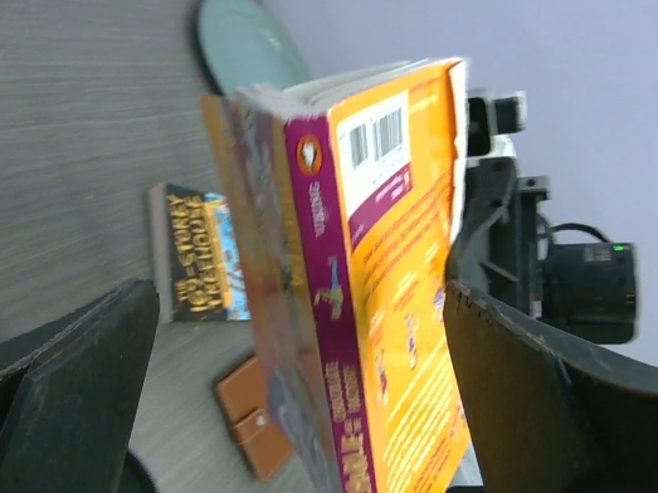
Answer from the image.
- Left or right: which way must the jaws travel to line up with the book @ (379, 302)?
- right
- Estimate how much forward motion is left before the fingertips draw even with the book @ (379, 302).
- 0.005m
